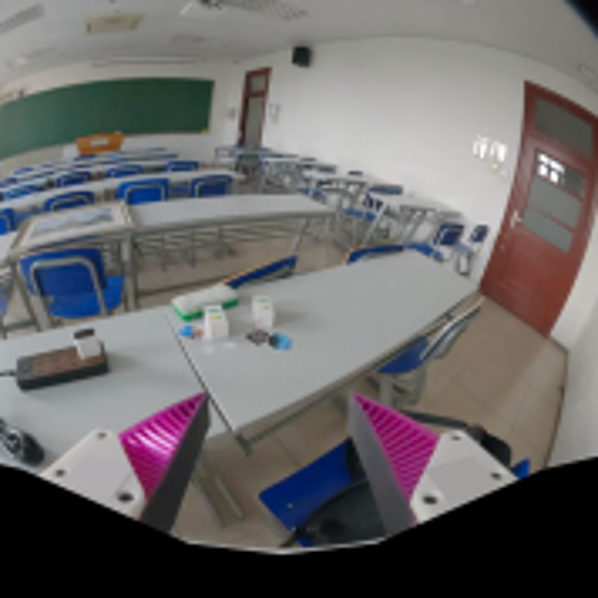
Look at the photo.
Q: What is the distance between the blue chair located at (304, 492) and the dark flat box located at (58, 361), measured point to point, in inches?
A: Roughly 28.0 in.
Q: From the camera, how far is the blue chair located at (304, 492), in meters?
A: I'd say 0.709 m.
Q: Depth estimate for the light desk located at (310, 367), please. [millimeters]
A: Looks like 616 mm.
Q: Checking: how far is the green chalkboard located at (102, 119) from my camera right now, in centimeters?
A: It's 438.3 cm away.
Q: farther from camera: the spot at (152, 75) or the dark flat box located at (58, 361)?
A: The more distant is the spot at (152, 75).
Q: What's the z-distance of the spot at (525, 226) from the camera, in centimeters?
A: 269.1 cm.
